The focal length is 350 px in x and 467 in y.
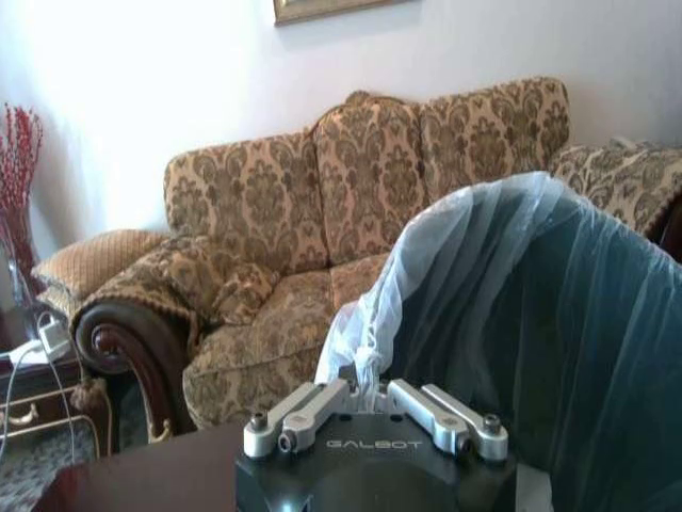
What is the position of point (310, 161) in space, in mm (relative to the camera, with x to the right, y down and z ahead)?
(-168, -356, 1702)

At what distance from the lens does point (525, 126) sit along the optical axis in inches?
66.92

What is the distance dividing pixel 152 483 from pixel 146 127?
1.626m

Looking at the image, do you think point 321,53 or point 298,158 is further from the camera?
point 321,53

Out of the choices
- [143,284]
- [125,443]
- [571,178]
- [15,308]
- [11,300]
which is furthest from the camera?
[11,300]

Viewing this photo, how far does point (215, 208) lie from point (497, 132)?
1393 millimetres

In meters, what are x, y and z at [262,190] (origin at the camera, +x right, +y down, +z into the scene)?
(-0.395, -0.245, 1.665)

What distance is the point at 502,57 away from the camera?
6.406 ft

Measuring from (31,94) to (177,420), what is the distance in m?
1.598

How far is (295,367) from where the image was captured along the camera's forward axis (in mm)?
1147

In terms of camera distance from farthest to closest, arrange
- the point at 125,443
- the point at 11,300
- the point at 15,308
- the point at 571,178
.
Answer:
the point at 11,300, the point at 15,308, the point at 571,178, the point at 125,443

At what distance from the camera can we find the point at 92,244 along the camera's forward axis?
1.605 metres

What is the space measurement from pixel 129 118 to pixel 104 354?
44.43 inches

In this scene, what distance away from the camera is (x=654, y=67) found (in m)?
2.029

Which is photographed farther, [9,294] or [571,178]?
[9,294]

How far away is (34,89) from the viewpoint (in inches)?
70.57

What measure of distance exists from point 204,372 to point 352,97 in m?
1.272

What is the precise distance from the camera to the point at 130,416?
4.316ft

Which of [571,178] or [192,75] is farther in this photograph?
[192,75]

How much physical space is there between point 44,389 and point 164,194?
2.466 feet

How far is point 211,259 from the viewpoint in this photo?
1.392m

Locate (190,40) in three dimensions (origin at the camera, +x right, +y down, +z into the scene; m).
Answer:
(-0.811, -0.857, 1.810)

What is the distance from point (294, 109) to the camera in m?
1.917
